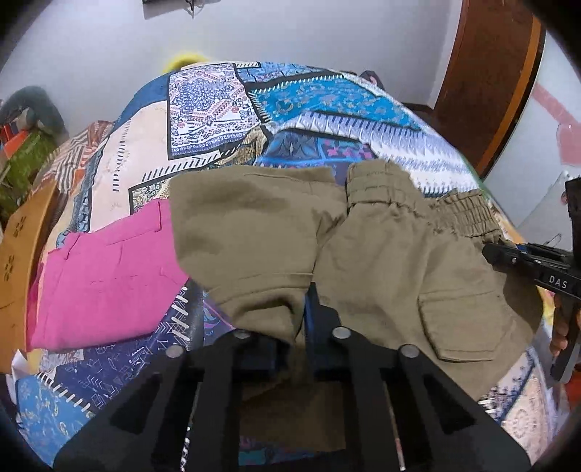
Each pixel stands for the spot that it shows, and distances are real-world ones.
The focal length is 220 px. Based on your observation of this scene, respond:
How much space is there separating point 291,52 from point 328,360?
1.487 meters

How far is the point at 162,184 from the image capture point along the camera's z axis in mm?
284

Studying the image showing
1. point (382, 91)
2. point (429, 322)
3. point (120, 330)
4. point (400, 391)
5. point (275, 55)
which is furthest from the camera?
point (275, 55)

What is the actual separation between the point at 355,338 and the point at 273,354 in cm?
3.0

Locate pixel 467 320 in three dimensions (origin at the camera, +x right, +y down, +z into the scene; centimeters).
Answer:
(12.8, 6.2, 11.5)

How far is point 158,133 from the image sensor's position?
0.317 metres

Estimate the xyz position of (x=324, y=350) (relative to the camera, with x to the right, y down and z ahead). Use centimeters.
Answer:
(1.2, 4.1, 7.0)

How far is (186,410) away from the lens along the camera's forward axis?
46 mm

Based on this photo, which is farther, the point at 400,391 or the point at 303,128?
the point at 303,128

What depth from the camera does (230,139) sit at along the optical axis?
331mm

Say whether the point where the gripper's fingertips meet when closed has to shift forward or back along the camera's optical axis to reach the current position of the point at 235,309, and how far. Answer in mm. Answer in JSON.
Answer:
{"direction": "back", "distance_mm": 44}

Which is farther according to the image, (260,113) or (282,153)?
(260,113)

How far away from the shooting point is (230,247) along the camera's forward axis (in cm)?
10.4

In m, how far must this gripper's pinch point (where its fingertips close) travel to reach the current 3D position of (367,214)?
0.076

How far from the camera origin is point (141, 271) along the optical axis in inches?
6.99

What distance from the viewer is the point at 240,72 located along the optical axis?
1.388 ft

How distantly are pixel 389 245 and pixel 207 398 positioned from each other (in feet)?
0.440

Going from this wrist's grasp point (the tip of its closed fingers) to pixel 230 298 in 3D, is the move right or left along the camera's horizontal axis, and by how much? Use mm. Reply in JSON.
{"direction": "left", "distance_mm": 25}

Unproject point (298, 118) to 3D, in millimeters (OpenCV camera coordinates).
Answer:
(8, -125, 218)

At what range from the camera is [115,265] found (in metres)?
0.178

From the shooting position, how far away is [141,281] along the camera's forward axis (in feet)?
0.561

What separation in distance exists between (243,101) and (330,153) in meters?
0.267

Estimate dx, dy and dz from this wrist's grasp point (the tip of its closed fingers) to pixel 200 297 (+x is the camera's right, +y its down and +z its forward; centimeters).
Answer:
(-7.0, 1.4, 2.8)

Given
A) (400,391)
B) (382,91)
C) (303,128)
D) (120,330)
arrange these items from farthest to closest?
(382,91), (303,128), (120,330), (400,391)

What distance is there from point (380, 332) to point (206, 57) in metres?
1.385
